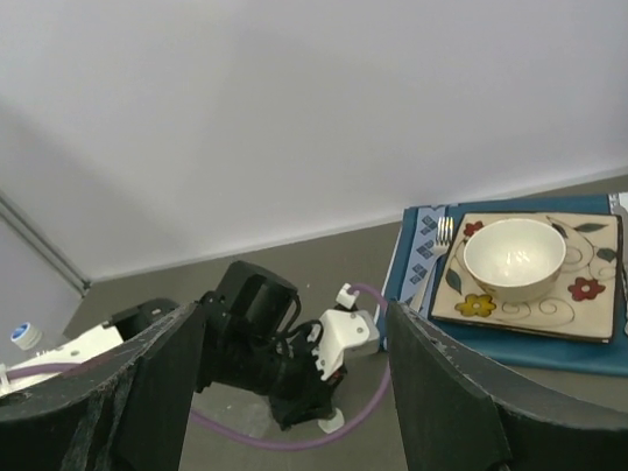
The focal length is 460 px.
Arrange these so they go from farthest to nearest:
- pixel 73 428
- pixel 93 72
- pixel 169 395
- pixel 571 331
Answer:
pixel 93 72 > pixel 571 331 > pixel 169 395 > pixel 73 428

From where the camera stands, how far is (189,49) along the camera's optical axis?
687mm

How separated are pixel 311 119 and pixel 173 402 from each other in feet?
2.19

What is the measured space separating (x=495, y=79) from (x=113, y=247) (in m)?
0.82

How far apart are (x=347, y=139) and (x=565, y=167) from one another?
1.156 feet

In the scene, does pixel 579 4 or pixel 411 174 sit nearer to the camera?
pixel 579 4

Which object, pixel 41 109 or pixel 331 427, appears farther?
pixel 41 109

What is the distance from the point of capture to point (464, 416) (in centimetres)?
7.9

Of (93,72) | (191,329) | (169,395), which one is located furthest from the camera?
(93,72)

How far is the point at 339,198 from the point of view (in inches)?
32.90

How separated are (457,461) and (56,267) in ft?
3.72

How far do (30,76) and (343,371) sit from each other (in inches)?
27.44

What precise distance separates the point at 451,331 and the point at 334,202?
341mm

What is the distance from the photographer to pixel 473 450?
0.245 ft

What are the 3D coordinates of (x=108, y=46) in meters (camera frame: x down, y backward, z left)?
(-0.291, -0.698, 0.315)

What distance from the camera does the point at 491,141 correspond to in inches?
28.55

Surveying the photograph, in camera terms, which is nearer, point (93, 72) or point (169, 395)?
point (169, 395)

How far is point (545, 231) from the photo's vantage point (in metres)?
0.57

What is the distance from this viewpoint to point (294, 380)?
1.543 ft

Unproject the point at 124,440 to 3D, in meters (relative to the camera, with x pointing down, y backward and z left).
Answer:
(0.037, -0.080, 0.034)

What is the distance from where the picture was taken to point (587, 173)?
73.7 cm

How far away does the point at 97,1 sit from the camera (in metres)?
0.66

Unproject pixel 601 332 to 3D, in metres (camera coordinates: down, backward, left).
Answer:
(0.108, -0.503, -0.318)
